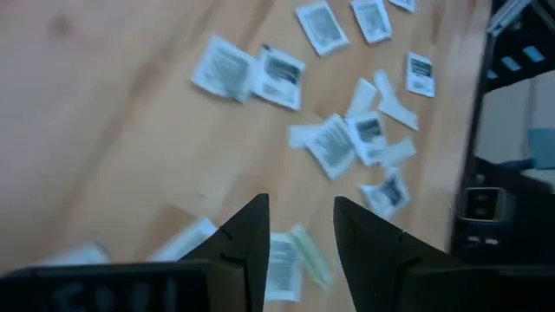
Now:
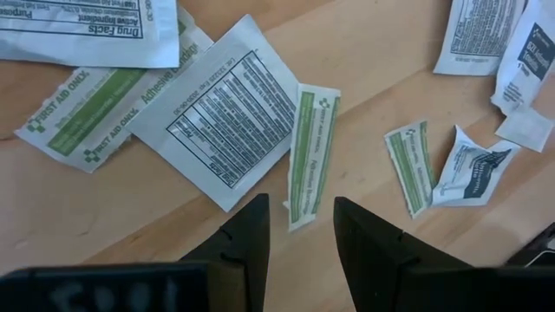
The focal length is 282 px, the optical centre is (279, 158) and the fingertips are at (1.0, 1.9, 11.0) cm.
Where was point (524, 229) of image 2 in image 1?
[447, 182]
